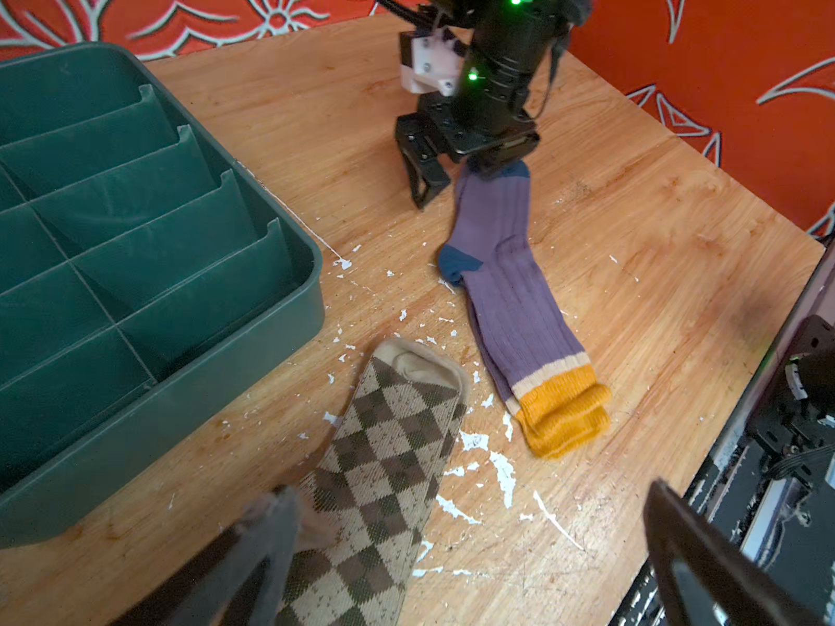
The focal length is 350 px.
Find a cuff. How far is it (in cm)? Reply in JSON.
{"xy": [565, 411], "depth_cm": 29.9}
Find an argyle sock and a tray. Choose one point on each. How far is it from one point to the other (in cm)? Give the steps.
Argyle sock: at (392, 459), depth ≈ 25.9 cm
Tray: at (305, 303), depth ≈ 24.2 cm
Difference across the image ≈ 12.2 cm
Depth difference = 25.9 − 24.2 = 1.7 cm
Total distance = √(difference across the image² + depth difference²) = √(12.2² + 1.7²) = 12.3 cm
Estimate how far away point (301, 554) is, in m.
0.217
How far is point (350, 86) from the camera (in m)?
0.471
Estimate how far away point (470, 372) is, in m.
0.314
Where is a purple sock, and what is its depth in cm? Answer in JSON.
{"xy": [510, 292], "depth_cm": 35.0}
